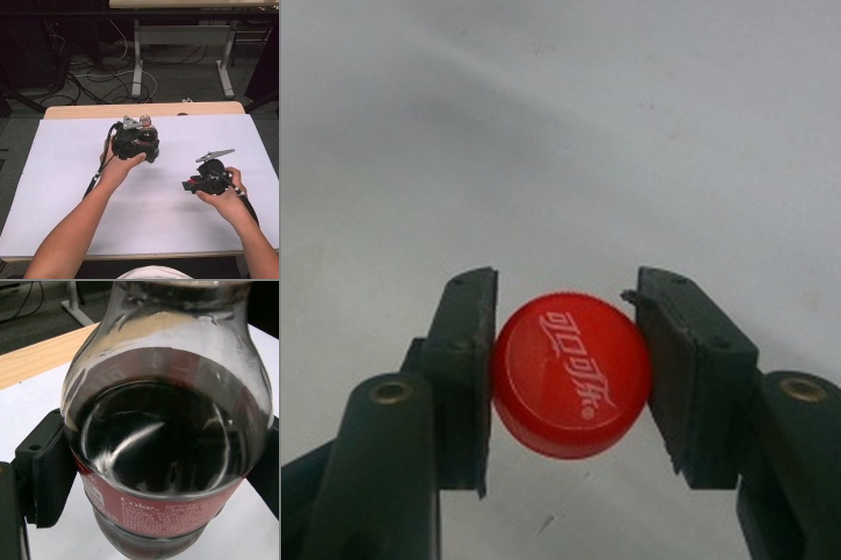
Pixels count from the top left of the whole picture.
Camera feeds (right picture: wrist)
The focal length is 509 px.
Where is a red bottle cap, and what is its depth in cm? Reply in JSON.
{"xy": [569, 376], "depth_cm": 8.4}
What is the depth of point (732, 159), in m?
0.188
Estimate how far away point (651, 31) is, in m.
0.218
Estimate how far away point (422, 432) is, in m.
0.061
